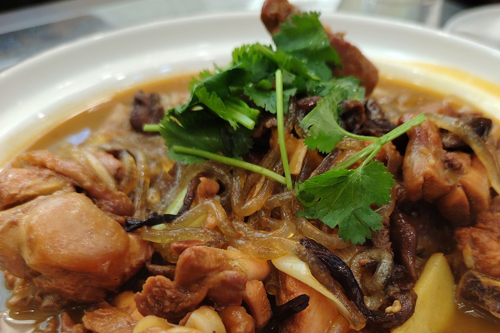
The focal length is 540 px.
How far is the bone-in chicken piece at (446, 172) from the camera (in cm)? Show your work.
Edge pixels: (426, 120), (467, 224)
Actual span ≈ 4.3 cm
Span in the image = sqrt((467 - 426)^2 + (224 - 120)^2) = 112 px
Depth = focal length * actual span / span in the image = 540 * 4.3 / 112 = 20.7 cm
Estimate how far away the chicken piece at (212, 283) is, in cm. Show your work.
Edge pixels: (134, 299), (269, 267)
Actual span ≈ 4.5 cm
Span in the image = sqrt((269 - 134)^2 + (299 - 267)^2) = 139 px
Depth = focal length * actual span / span in the image = 540 * 4.5 / 139 = 17.5 cm
